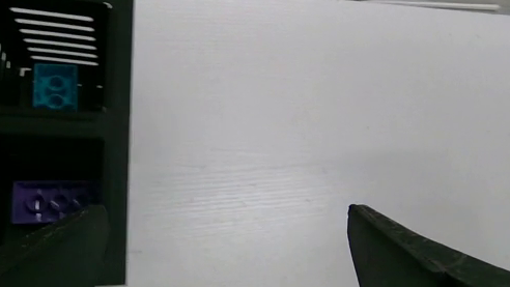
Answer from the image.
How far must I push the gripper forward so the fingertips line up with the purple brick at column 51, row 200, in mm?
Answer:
91 mm.
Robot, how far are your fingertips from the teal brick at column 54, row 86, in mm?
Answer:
238 mm.
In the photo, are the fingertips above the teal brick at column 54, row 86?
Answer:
No.
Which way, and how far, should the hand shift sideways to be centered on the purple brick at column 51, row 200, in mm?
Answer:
136 mm left.
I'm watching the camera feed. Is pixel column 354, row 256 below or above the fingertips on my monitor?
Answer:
Below.
